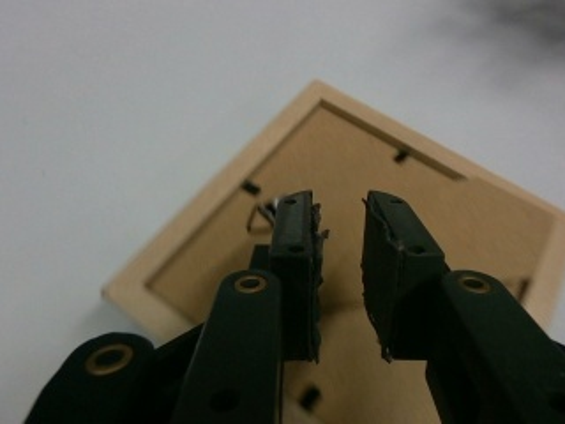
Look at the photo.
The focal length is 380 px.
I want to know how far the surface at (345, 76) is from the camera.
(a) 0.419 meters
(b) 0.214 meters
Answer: (b)
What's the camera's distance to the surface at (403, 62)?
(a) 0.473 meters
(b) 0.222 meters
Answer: (b)
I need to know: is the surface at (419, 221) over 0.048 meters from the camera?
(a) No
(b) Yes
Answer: (b)
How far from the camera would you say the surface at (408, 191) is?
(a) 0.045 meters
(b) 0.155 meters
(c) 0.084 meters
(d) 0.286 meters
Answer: (b)
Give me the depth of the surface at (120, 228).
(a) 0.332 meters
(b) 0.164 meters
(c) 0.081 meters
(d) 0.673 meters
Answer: (b)
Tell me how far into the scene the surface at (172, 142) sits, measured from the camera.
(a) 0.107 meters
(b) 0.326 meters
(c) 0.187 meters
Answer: (c)
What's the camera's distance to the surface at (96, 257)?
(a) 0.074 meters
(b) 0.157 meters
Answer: (b)
